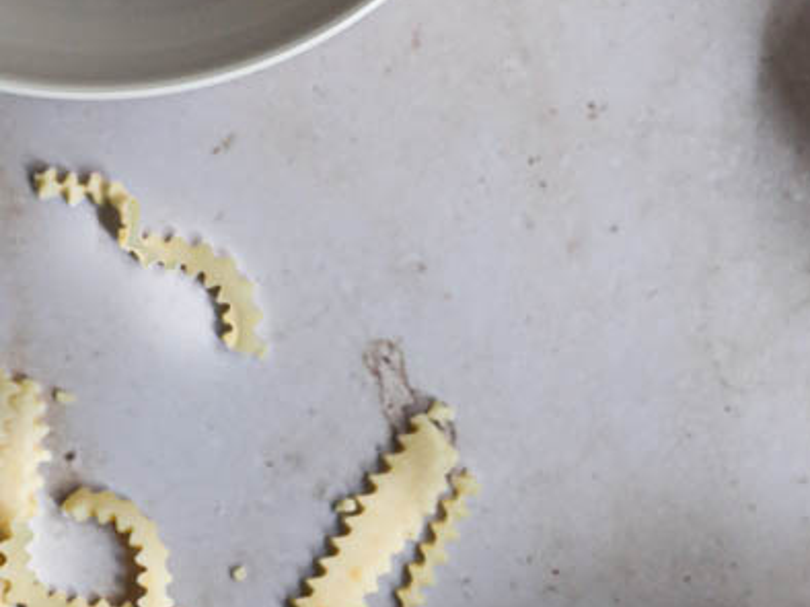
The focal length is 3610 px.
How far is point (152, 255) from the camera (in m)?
0.774
